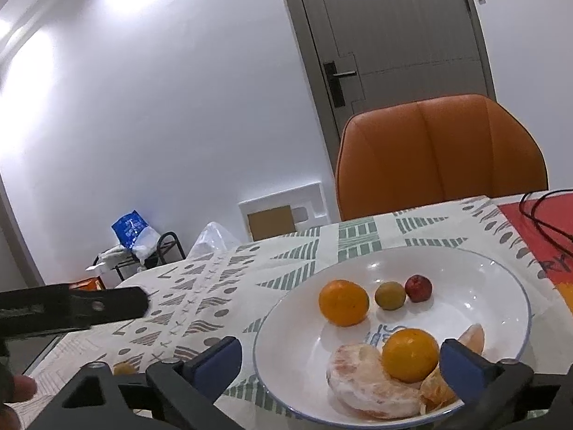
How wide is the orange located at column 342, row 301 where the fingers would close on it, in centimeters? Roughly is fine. ~4 centimeters
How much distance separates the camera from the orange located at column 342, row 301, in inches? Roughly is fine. ~11 inches
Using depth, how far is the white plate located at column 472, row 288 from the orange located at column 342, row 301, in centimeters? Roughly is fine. ~11 centimeters
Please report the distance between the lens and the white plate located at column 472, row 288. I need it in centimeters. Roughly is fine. ~28 centimeters
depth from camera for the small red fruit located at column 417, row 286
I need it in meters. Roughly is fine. ~0.30 meters
